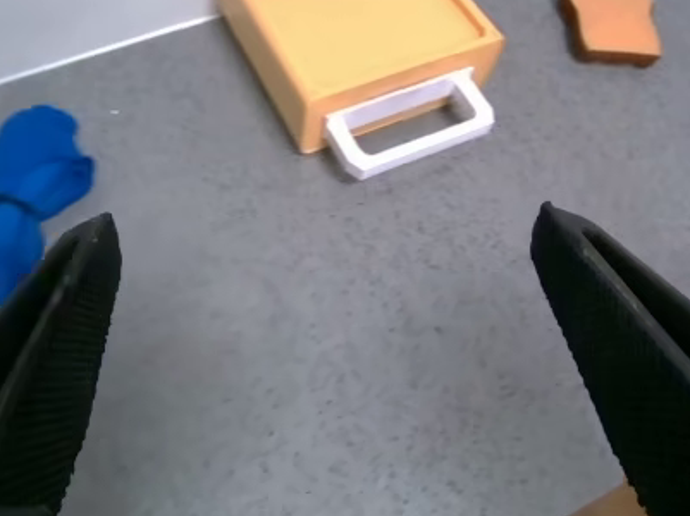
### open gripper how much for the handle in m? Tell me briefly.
A grasp on the handle requires a jaw opening of about 0.062m.

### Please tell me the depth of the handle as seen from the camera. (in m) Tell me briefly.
From the viewpoint of this photo, the handle is 0.510m away.

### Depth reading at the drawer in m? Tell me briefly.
Along the camera's viewing axis, the drawer is 0.503m out.

